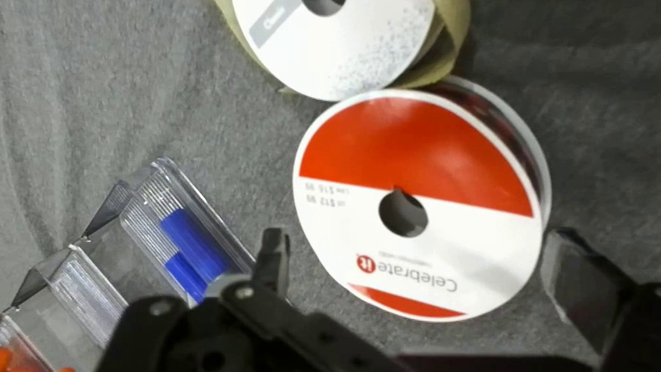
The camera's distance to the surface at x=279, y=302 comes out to eleven centimetres.
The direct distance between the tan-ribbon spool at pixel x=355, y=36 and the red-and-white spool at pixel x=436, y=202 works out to seven centimetres.
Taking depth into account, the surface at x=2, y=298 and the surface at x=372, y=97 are fifty-eight centimetres apart.
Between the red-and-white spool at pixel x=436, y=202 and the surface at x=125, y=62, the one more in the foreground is the red-and-white spool at pixel x=436, y=202.
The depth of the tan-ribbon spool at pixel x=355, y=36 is seventeen centimetres.
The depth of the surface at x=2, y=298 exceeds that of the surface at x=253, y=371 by forty-five centimetres.
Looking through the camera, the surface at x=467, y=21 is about sixteen centimetres away.
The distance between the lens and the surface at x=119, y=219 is thirty-one centimetres.
